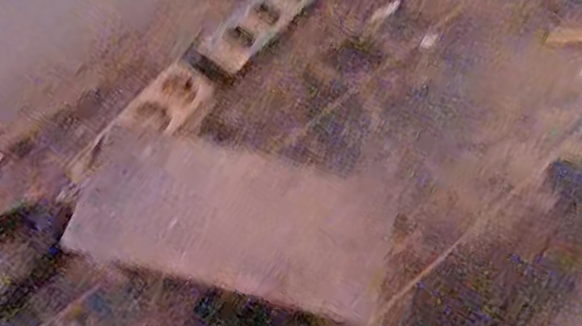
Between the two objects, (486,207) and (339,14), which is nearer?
(486,207)

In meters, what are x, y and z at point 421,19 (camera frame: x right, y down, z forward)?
(0.153, -0.169, 0.715)

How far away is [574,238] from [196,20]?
1.568 ft

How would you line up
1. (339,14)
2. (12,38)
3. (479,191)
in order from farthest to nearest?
(339,14) > (479,191) > (12,38)

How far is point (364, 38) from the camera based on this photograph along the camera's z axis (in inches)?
27.45

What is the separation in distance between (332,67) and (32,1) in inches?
12.50

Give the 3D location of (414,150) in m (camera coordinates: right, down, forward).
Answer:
(0.133, -0.013, 0.652)

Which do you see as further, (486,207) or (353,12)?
(353,12)

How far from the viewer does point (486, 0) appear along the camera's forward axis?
734 millimetres

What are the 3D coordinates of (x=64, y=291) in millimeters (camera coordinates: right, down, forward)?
(-207, 117, 548)

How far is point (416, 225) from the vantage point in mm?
619

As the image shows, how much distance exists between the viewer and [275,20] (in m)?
0.688

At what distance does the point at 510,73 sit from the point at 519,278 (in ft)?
0.764

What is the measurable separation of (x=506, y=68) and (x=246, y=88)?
0.970 ft

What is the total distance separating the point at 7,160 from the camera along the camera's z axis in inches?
25.36

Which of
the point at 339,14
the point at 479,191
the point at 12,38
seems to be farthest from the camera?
the point at 339,14

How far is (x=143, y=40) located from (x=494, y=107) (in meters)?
0.401

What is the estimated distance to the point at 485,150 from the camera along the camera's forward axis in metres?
0.655

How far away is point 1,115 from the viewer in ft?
2.010

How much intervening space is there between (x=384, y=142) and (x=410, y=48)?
0.123 meters

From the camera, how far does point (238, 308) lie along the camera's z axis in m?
0.565

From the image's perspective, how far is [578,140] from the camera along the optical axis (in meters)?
0.660

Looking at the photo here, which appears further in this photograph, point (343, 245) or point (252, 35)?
point (252, 35)
